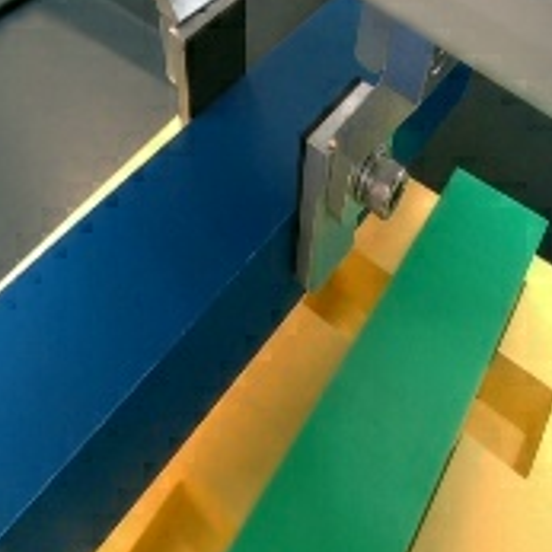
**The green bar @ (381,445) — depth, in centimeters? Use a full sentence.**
The estimated depth of the green bar @ (381,445) from the camera is 14.6 cm.

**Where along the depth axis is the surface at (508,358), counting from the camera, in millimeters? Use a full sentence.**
Looking through the camera, the surface at (508,358) is about 197 mm away.

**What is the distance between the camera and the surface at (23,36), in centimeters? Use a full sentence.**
From the lens, the surface at (23,36) is about 38.0 cm away.

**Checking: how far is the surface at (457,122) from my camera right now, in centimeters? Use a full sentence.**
The depth of the surface at (457,122) is 28.1 cm.

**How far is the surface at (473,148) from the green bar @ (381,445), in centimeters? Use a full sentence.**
Between the surface at (473,148) and the green bar @ (381,445), the distance is 18.0 cm.

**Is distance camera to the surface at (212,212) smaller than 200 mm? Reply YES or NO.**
YES.

